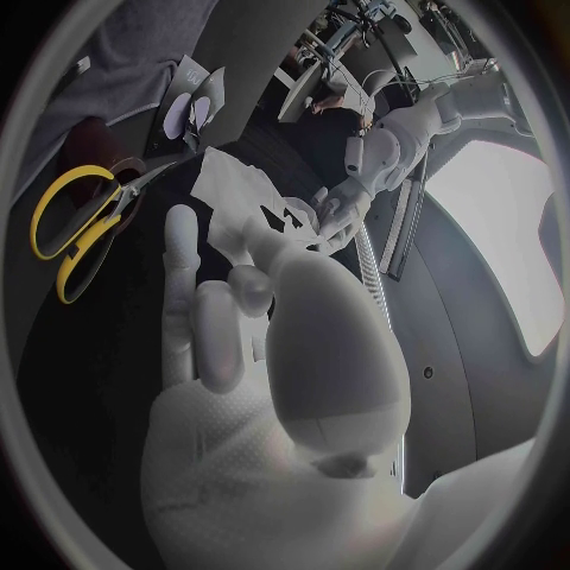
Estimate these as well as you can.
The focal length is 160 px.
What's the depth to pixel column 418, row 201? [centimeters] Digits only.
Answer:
42.9
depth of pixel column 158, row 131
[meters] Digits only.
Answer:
0.185
